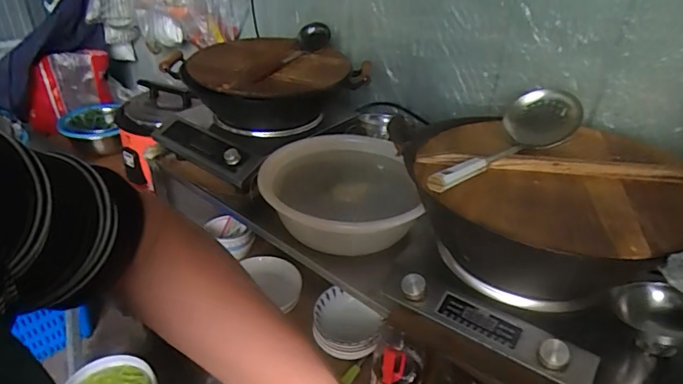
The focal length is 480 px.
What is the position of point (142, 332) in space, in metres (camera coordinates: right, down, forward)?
(-0.653, 0.461, 1.571)

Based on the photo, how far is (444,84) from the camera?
1.022 metres

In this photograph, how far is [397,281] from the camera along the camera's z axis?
0.776 metres

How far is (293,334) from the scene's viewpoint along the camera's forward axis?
1.177 feet

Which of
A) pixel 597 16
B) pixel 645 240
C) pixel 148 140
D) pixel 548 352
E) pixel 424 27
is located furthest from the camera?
pixel 148 140

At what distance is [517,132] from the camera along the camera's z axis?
0.850m

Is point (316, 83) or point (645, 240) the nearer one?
point (645, 240)

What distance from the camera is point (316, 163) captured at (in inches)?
40.48

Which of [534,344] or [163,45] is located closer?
[534,344]

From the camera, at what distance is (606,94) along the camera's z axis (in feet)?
2.802

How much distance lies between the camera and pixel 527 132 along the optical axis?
83.9 centimetres

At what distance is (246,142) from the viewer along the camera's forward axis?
1.040 meters

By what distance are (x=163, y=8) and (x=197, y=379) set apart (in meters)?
1.136

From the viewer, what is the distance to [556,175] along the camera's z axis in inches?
29.17

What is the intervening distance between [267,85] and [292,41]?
0.440 ft

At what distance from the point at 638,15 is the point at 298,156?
64.4 cm

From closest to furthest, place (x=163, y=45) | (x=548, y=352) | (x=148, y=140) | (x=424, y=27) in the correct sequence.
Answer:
(x=548, y=352), (x=424, y=27), (x=148, y=140), (x=163, y=45)

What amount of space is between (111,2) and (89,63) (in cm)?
20.6

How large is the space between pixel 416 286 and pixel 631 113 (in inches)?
20.12

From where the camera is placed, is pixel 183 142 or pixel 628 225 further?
pixel 183 142

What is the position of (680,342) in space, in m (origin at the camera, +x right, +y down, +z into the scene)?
(0.498, 0.220, 0.705)

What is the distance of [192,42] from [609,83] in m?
0.927

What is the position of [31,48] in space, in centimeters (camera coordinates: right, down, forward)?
(-81.7, -37.9, 126.7)
